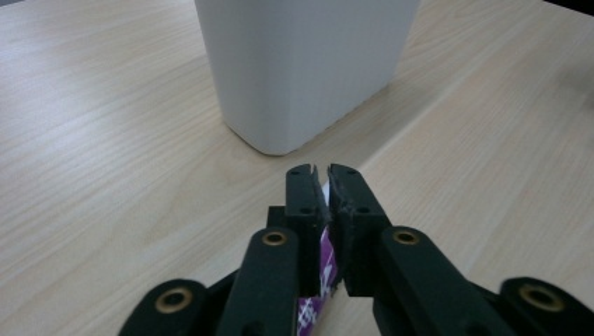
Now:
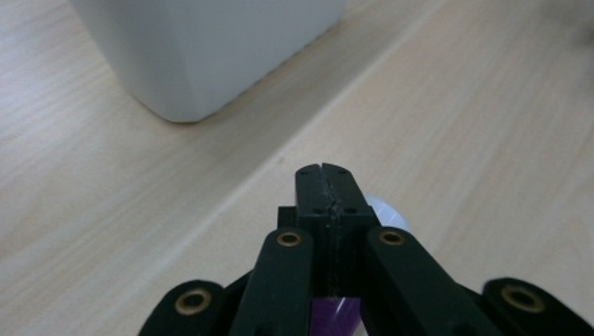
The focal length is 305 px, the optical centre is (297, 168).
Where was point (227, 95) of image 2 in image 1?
[307, 136]
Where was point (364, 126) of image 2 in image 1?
[412, 165]
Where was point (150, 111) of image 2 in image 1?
[247, 145]
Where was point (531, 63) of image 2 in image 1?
[550, 122]
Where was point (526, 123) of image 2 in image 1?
[547, 169]
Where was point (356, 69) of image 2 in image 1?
[403, 121]
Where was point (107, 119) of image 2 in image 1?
[215, 150]
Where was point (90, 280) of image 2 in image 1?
[211, 265]
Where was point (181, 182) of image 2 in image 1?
[273, 199]
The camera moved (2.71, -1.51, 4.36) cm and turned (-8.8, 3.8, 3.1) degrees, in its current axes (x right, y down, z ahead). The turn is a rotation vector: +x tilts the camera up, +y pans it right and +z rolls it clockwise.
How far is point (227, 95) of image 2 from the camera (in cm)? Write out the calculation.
Match in image 1: (307, 136)
Lens distortion: small
With the camera's turn undone = (307, 136) rotated by (8.8, -3.8, -3.1) degrees = (284, 88)
Parallax in x = 284 − 227 = 57 px
Pixels from centre = 284 − 297 = -13 px
Depth = (focal length × move right − pixels from centre × move ahead) ÷ parallax = (305 × 2.71 − (-13) × 4.36) ÷ 57 = (826.55 − (-56.68)) ÷ 57 = 883.23 ÷ 57 = 15.5 cm
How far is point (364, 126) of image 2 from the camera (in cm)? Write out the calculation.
Match in image 1: (412, 165)
Lens distortion: small
With the camera's turn undone = (412, 165) rotated by (8.8, -3.8, -3.1) degrees = (389, 113)
Parallax in x = 389 − 364 = 25 px
Pixels from centre = 389 − 297 = 92 px
Depth = (focal length × move right − pixels from centre × move ahead) ÷ parallax = (305 × 2.71 − 92 × 4.36) ÷ 25 = (826.55 − 401.12) ÷ 25 = 425.43 ÷ 25 = 17.0 cm
